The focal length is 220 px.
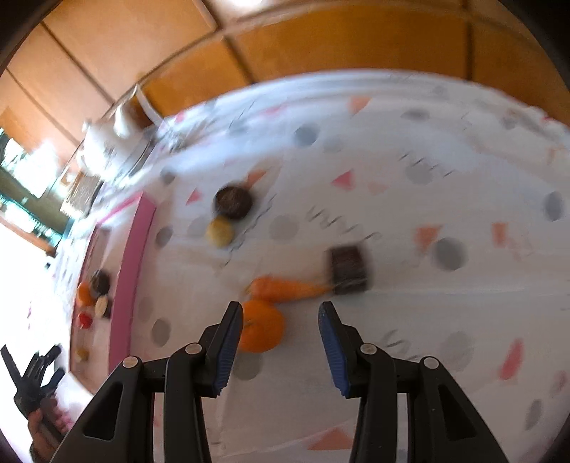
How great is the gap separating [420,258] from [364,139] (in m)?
0.15

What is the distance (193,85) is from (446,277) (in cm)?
49.9

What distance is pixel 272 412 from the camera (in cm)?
13.1

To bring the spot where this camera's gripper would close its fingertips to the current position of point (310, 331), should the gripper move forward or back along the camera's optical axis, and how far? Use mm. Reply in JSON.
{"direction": "forward", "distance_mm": 23}

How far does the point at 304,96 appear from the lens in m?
0.27

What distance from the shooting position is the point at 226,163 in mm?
272

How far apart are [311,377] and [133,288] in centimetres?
22.9

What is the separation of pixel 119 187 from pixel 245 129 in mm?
379

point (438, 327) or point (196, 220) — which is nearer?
point (438, 327)

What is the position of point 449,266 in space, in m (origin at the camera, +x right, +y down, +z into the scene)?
(0.132, 0.014, 0.134)

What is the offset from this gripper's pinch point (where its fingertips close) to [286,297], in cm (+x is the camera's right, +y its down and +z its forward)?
(0.4, 0.0, 3.1)

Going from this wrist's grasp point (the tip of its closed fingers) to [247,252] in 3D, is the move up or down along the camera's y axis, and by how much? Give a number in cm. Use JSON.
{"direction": "up", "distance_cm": 3.3}

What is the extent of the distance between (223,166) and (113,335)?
253 mm

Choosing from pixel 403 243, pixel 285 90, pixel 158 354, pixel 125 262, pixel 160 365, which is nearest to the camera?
pixel 160 365

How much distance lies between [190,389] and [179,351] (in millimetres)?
21

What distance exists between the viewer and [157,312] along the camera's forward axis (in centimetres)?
20.4

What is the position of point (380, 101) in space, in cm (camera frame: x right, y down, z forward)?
(11.3, -16.8, 18.9)

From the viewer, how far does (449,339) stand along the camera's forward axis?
11.2 centimetres

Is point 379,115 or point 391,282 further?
point 379,115

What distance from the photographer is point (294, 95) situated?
0.906ft

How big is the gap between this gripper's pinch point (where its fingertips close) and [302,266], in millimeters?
56

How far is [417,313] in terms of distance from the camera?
0.429 ft

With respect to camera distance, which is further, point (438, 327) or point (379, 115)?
point (379, 115)

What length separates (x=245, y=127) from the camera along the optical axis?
0.26m

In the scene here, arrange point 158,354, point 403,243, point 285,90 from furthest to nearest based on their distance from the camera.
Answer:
point 285,90, point 158,354, point 403,243

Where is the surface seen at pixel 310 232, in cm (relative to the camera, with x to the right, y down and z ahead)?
(2.6, -1.4, 19.0)

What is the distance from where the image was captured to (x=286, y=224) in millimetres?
202
